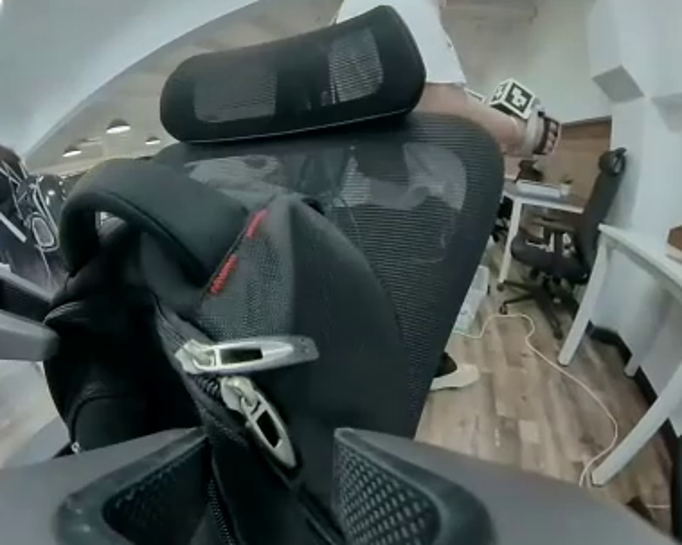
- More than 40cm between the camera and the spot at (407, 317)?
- No.
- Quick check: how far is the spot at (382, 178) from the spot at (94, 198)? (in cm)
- 28.2cm.
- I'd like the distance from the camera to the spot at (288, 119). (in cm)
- 33.1cm.
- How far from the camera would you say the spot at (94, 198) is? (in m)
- 0.111m.
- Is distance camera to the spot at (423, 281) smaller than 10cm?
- No.
